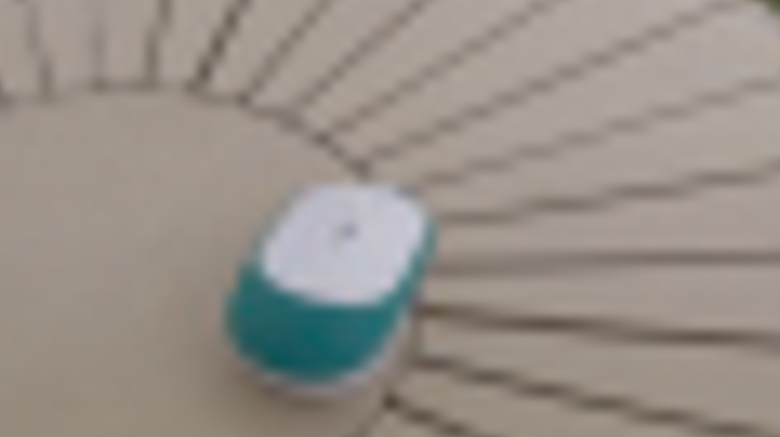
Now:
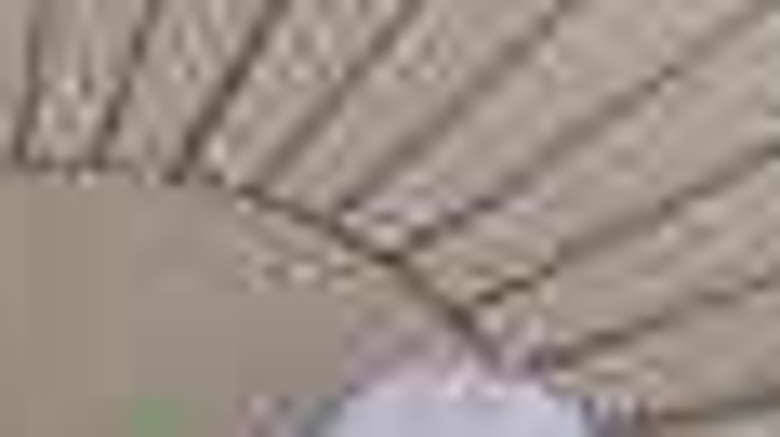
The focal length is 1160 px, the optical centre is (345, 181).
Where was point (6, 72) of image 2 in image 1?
[78, 32]
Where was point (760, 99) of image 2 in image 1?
[557, 46]
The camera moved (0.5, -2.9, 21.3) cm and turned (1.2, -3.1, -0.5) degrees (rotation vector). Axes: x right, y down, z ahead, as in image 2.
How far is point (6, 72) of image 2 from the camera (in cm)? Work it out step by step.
Same point in image 1: (78, 32)
Lens distortion: too large to triangulate
Depth ≈ 34.8 cm
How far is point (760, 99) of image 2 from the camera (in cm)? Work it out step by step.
Same point in image 1: (557, 46)
Lens distortion: too large to triangulate
Depth ≈ 35.2 cm
